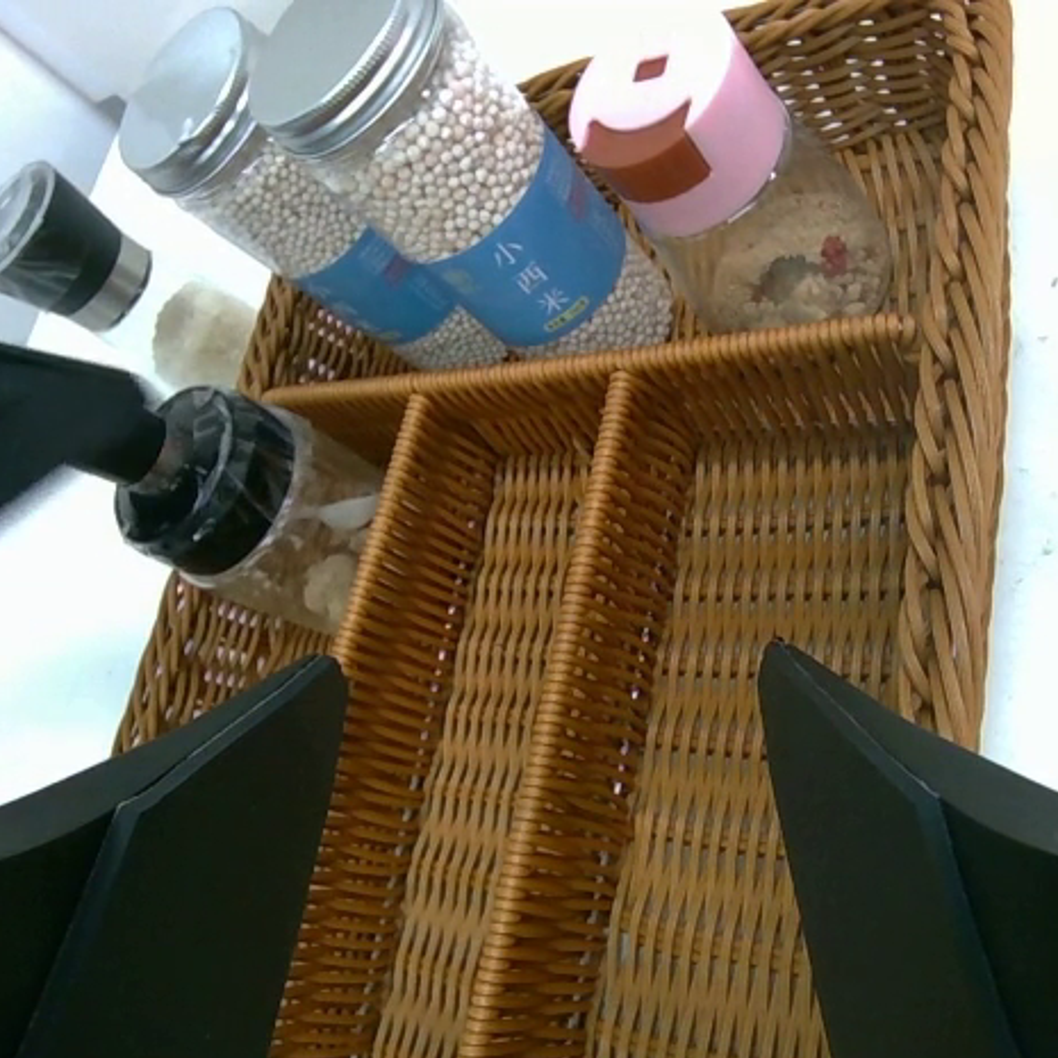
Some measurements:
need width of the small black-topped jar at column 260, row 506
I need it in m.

0.072 m

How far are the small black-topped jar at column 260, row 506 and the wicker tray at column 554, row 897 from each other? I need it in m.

0.144 m

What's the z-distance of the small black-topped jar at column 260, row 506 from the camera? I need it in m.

0.273 m

